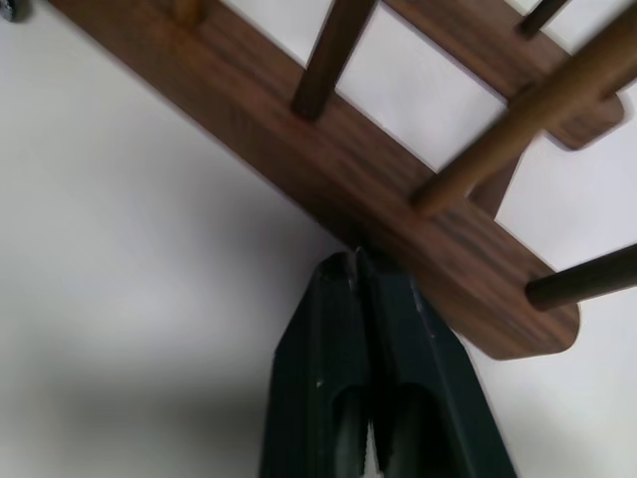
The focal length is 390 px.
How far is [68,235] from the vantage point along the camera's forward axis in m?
0.087

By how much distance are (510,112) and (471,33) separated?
0.104m

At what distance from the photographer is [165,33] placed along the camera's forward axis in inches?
3.79

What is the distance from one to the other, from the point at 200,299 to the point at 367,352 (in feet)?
0.144

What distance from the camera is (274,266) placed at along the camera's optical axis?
0.096 meters

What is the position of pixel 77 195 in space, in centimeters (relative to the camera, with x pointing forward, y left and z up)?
(9.0, 5.4, 1.0)

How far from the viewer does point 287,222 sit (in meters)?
0.098

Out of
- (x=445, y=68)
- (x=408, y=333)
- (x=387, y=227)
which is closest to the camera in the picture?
(x=408, y=333)

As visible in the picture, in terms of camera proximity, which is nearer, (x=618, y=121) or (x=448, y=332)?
(x=448, y=332)

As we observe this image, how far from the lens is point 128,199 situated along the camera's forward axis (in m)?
0.093

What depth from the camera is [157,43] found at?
0.318ft

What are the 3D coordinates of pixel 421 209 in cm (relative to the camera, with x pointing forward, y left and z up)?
(9.2, -2.5, 0.7)

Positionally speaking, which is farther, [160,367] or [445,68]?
[445,68]

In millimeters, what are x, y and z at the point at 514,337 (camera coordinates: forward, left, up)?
(96, -49, -24)

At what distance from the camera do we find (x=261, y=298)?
3.73 inches

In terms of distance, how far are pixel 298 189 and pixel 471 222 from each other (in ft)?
0.146

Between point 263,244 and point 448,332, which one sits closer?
point 448,332

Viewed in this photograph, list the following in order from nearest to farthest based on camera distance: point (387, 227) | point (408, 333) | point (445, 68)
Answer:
point (408, 333) → point (387, 227) → point (445, 68)

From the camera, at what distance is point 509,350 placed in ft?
0.321

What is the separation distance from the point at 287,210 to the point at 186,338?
1.49 inches

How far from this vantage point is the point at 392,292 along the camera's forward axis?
0.069 metres

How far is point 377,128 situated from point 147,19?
0.062 meters

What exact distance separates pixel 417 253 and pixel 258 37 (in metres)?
0.067
